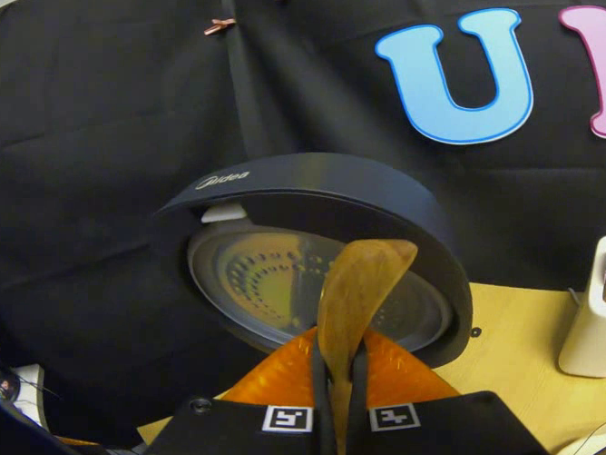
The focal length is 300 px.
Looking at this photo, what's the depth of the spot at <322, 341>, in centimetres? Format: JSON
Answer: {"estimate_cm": 11.0}
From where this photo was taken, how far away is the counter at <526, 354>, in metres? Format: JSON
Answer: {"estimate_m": 0.348}
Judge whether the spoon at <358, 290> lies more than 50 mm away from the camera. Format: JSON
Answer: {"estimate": true}
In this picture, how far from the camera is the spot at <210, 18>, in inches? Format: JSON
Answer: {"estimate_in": 33.7}
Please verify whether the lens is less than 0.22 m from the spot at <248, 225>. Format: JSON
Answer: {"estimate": true}
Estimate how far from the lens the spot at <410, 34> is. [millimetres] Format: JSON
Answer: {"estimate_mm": 501}
